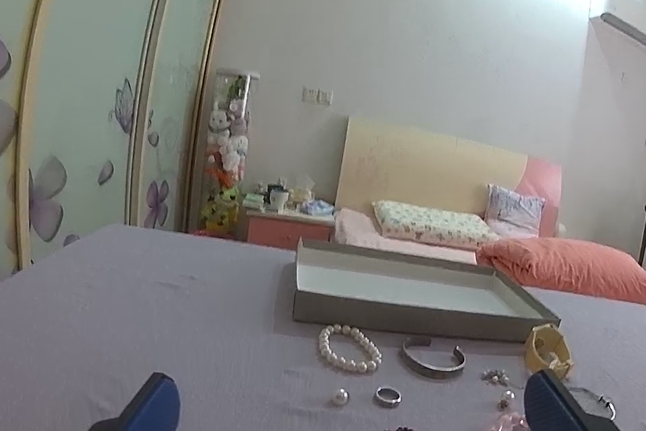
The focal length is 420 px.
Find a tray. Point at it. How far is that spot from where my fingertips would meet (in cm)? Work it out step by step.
Where the fingertips would meet: pixel (353, 370), depth ≈ 13.1 cm
Tray: pixel (331, 279), depth ≈ 56.6 cm
Forward = object depth − fingertip depth = 56.6 − 13.1 = 43.5 cm
Right of the fingertips ≈ -3.1 cm
Down from the fingertips ≈ -1.0 cm
Distance = √(forward² + right² + down²) = √(43.5² + (-3.1)² + (-1.0)²) = 43.6 cm
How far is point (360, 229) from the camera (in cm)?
210.5
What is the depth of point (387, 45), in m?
2.267
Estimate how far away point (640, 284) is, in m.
1.415
